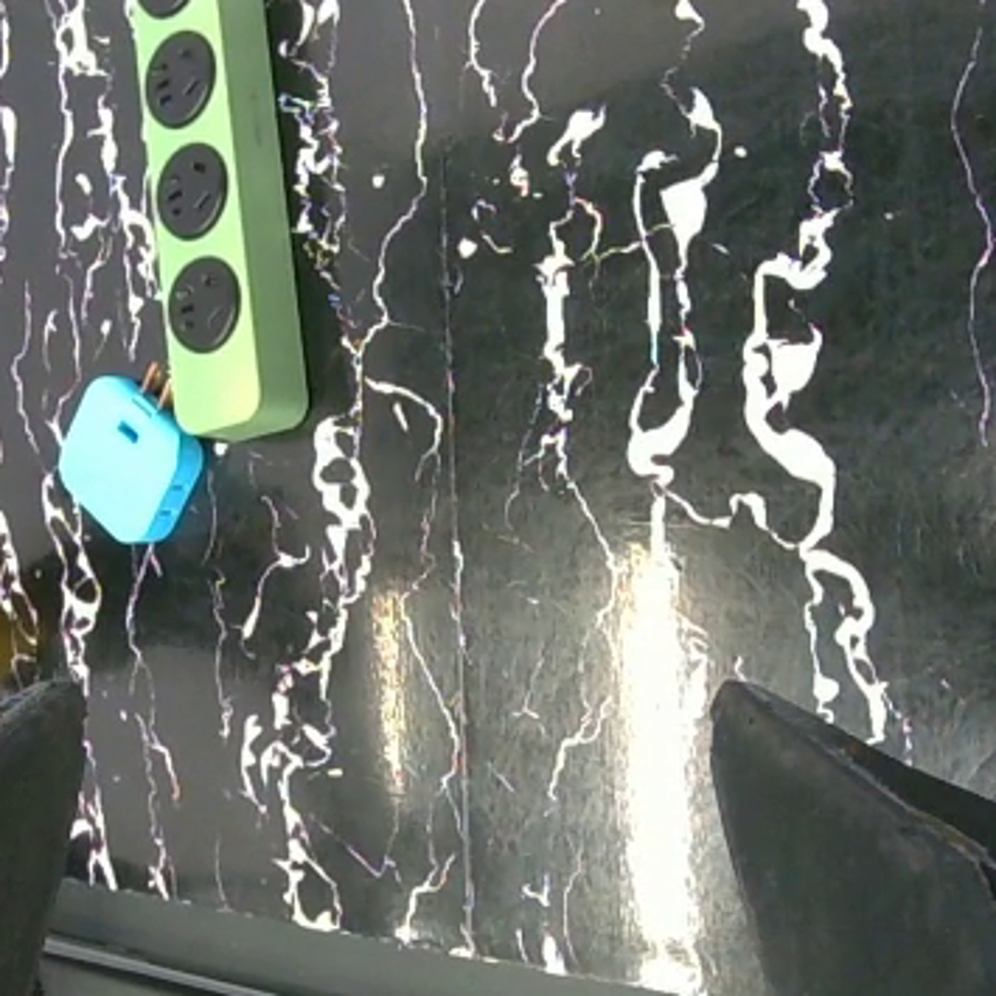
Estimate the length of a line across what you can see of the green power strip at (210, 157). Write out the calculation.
Real size: about 5.1 cm
Edges: (150, 165), (278, 150)
Size in pixels = sqrt((278 - 150)^2 + (165 - 150)^2) = 129 px
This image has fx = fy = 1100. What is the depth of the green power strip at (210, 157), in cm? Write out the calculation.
Distance from the camera = focal length * real size / size in pixels = 1100 * 5.1 / 129 = 43.5 cm
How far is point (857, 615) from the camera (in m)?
0.323
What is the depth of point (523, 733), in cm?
38.6
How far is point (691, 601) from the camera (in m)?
0.351
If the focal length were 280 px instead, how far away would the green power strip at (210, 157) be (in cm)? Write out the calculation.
Distance from the camera = focal length * real size / size in pixels = 280 * 5.1 / 129 = 11.1 cm
